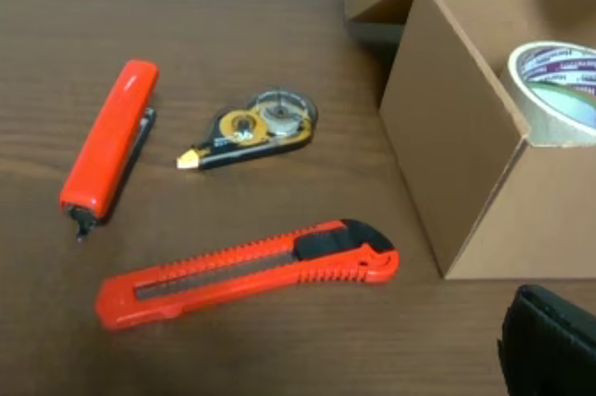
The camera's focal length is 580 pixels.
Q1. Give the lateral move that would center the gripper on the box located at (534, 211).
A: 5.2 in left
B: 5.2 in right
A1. B

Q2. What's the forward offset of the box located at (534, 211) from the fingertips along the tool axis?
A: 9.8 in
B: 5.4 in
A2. B

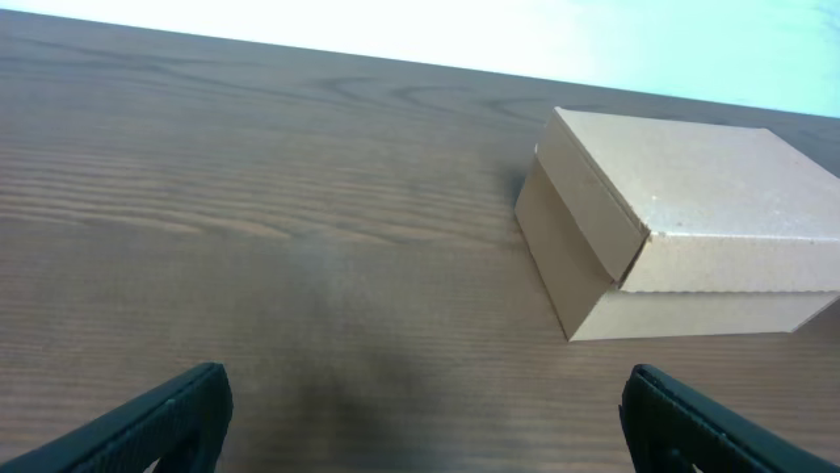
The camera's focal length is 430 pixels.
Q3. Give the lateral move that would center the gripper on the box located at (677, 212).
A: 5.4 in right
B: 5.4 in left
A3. A

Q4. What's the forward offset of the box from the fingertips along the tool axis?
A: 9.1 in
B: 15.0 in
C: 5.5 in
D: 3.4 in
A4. C

